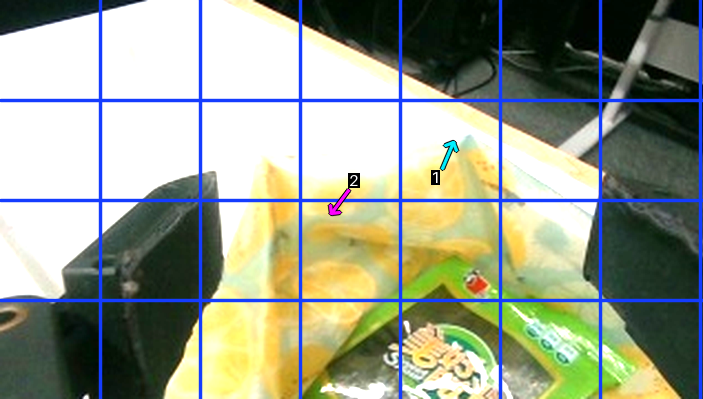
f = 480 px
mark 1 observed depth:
23.7cm
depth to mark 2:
23.6cm
